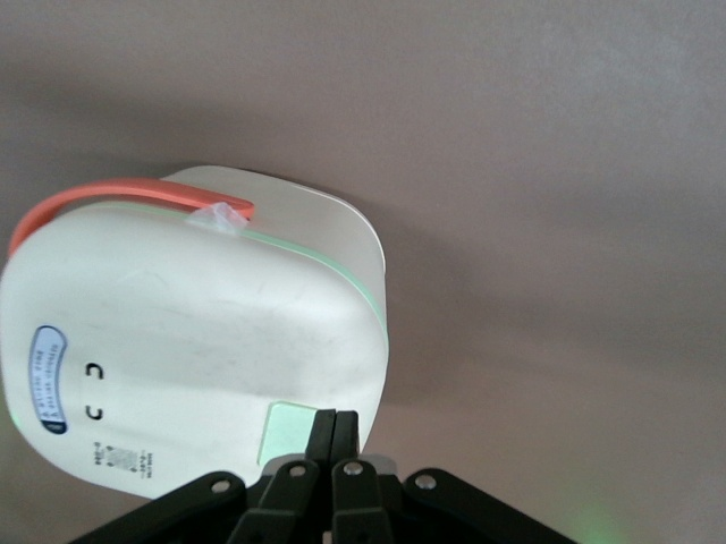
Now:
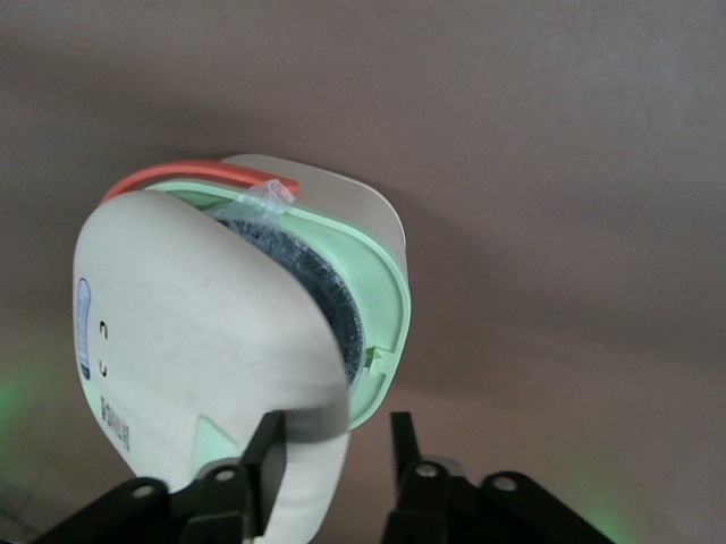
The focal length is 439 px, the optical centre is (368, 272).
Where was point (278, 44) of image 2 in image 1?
[237, 41]
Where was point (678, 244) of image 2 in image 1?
[682, 260]
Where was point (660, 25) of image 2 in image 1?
[665, 20]
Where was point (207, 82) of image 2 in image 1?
[157, 83]
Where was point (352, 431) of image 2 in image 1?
hidden
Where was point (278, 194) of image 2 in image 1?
[228, 219]
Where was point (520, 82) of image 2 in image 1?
[510, 83]
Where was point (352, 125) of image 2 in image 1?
[323, 131]
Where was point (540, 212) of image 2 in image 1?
[533, 227]
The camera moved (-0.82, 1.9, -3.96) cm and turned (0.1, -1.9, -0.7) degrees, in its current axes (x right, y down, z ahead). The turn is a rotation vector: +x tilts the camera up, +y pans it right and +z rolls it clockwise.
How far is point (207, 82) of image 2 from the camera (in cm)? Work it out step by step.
Same point in image 1: (157, 83)
Lens distortion: small
Corrected for the turn = (157, 83) rotated by (-0.1, 1.9, 0.7) degrees = (177, 84)
Parallax in x = 177 - 207 = -30 px
Pixels from centre = 177 - 368 = -191 px
Depth = (focal length · move right - pixels from centre · move ahead) / parallax = (439 · (-0.82) - (-191) · (-3.96)) / (-30) = (-359.98 - 756.36) / (-30) = -1116.34 / (-30) = 37.2 cm
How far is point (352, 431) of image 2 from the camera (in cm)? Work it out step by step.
Same point in image 1: hidden, so can't triangulate
Depth by eye ≈ 50.1 cm
